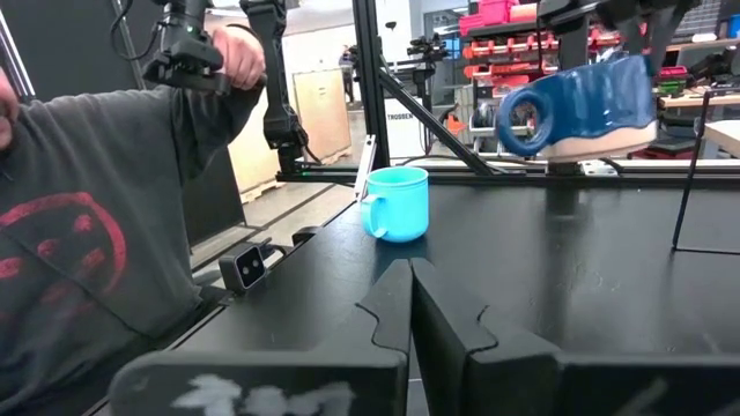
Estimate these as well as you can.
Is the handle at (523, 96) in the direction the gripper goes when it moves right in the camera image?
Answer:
Yes
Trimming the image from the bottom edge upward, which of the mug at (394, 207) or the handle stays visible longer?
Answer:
The handle
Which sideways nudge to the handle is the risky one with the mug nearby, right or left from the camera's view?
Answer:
Left
